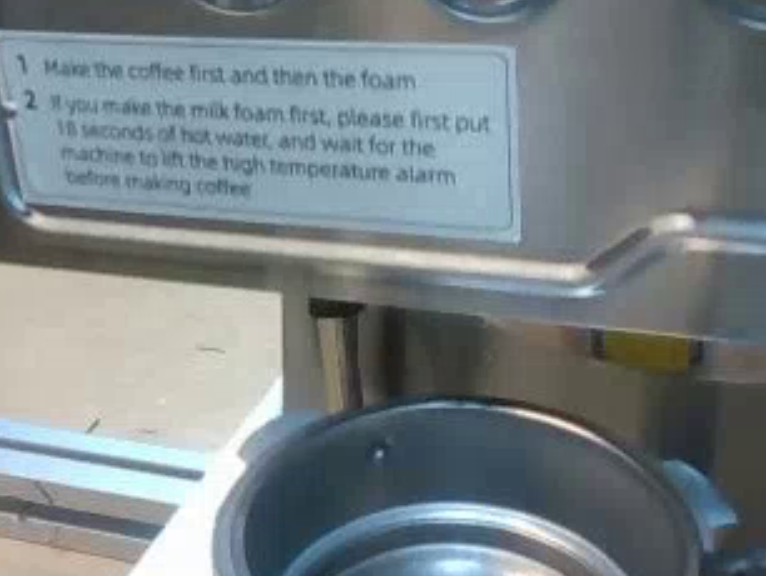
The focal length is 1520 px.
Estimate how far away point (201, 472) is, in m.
0.514
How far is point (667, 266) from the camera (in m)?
0.179
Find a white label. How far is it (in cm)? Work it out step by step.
Position in the image: (386, 138)
Edges: (252, 221), (258, 40)
Apparent span = √((258 - 252)² + (221 - 40)²) = 181 px
Physical span ≈ 2.4 cm
Distance from the camera = focal length × physical span / apparent span = 1520 × 2.4 / 181 = 20.2 cm
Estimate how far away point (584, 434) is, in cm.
20.5
